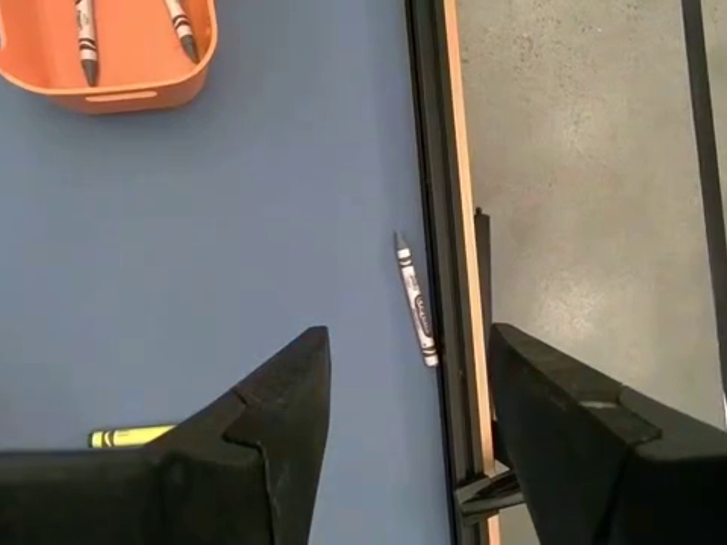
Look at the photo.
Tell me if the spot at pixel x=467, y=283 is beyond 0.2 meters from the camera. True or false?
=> True.
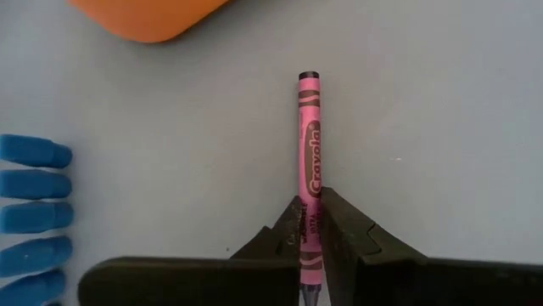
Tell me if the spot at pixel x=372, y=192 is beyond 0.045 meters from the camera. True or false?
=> True.
